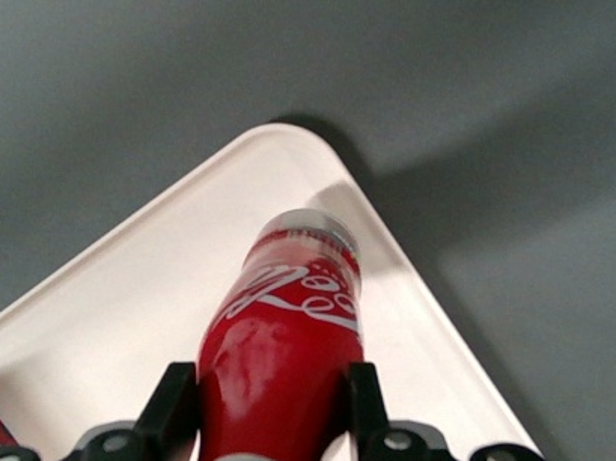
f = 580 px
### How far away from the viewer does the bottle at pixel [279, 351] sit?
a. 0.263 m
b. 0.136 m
b

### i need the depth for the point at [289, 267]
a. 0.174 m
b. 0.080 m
a

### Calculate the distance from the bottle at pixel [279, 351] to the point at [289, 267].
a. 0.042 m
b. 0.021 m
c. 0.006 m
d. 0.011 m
a

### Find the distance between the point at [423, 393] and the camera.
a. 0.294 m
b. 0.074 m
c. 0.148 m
a

